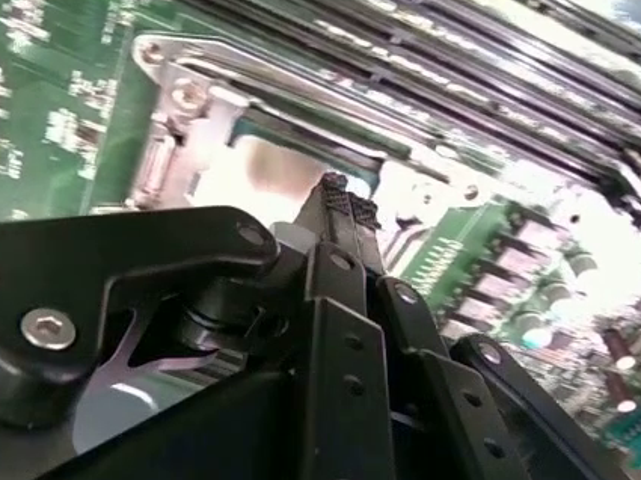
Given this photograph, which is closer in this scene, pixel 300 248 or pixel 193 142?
pixel 300 248

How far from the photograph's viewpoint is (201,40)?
14.9 centimetres

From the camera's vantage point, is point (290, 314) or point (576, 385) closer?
point (290, 314)

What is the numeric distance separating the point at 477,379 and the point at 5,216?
0.153 meters

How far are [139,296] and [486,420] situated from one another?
5.5 centimetres

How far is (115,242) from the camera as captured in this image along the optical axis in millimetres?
91

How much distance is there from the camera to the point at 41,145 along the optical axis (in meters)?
0.168

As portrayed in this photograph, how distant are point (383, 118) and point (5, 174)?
11.2 centimetres

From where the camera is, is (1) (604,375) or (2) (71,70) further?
(1) (604,375)

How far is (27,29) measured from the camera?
149mm

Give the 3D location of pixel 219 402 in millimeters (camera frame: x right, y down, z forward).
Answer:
(-13, 21, 77)

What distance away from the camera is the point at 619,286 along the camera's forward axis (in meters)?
0.190

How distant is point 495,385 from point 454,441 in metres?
0.032

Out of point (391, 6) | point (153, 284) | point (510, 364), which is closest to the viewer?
point (153, 284)

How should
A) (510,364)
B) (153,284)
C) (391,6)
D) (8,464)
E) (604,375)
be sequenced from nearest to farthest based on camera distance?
1. (8,464)
2. (153,284)
3. (510,364)
4. (391,6)
5. (604,375)

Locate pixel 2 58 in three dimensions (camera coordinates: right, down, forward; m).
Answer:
(-0.084, -0.048, 0.154)

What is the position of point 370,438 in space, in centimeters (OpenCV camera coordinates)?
(0.6, 2.4, 7.3)

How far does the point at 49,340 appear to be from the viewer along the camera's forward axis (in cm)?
6.9

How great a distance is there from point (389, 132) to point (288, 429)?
4.05 inches

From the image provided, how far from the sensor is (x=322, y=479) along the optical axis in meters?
0.064

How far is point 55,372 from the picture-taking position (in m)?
0.067

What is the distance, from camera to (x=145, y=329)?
10.3 centimetres

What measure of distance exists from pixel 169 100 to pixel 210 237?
0.064m
